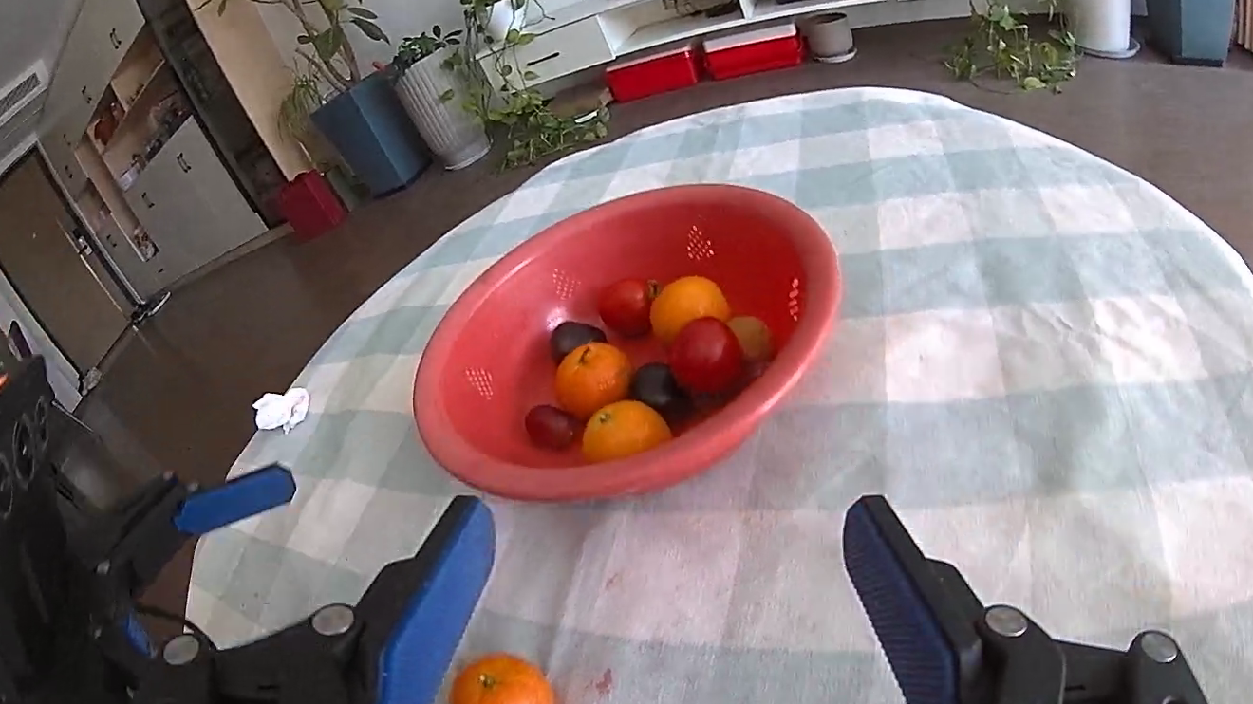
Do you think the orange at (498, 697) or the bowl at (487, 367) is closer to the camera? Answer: orange
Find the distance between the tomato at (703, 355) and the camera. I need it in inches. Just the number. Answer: 9.3
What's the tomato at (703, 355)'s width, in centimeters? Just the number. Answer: 3.0
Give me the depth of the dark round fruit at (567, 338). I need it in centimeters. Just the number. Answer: 29.7
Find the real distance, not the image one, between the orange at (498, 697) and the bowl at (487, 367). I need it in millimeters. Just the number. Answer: 168
